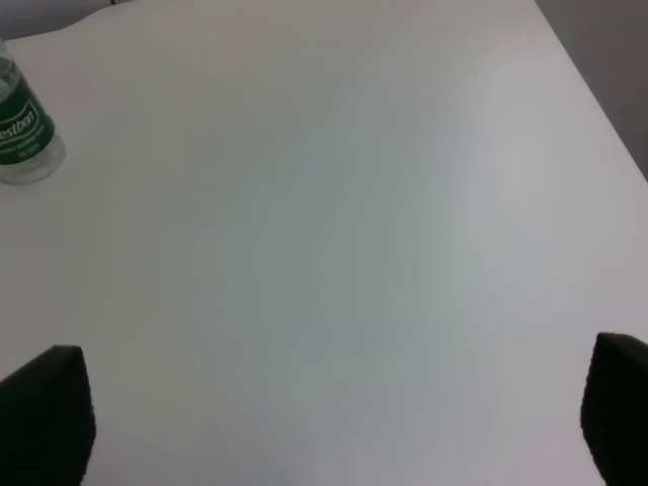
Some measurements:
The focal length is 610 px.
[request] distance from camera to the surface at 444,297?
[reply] Around 37.3 centimetres.
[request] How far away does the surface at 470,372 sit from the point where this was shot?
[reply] 34.4 centimetres, roughly.
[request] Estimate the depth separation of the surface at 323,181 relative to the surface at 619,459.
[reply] About 31.7 centimetres further away.
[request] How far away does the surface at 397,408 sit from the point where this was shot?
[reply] 33.0 centimetres or so.
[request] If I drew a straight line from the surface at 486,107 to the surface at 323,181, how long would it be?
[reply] About 14.9 centimetres apart.
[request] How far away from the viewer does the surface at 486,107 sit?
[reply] About 47.8 centimetres from the camera.
